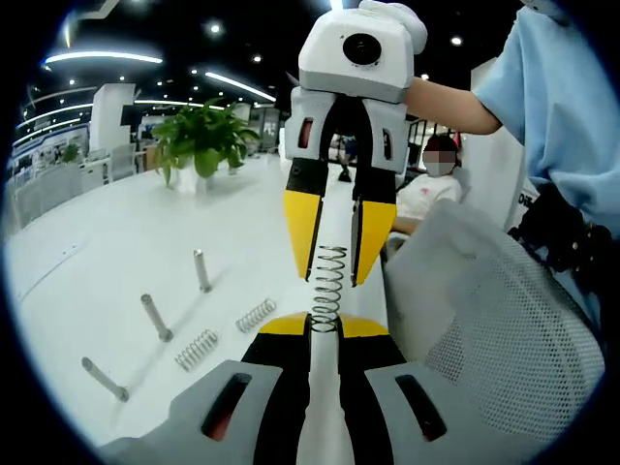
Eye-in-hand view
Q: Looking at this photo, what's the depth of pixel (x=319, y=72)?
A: 10.5 cm
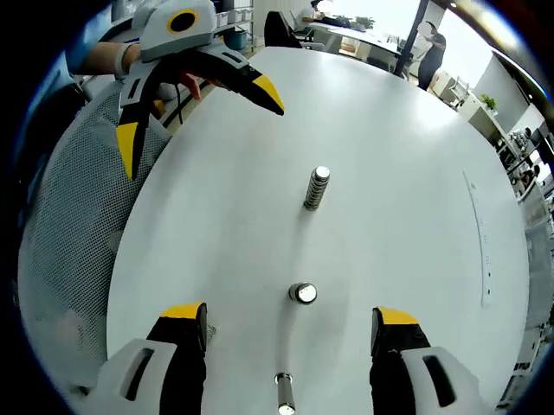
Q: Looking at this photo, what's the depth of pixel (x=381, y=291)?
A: 16.5 cm
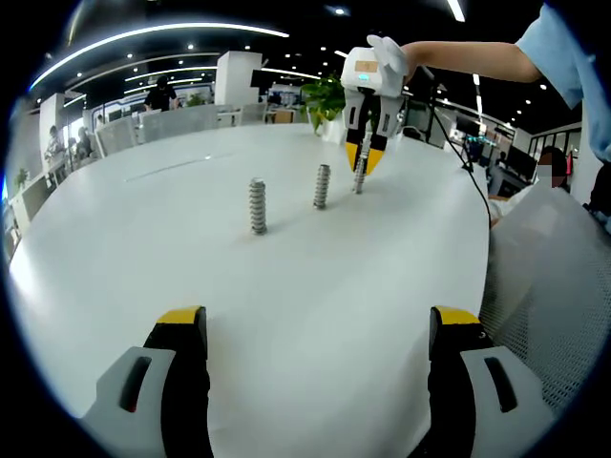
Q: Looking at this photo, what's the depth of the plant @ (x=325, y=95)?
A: 61.7 cm
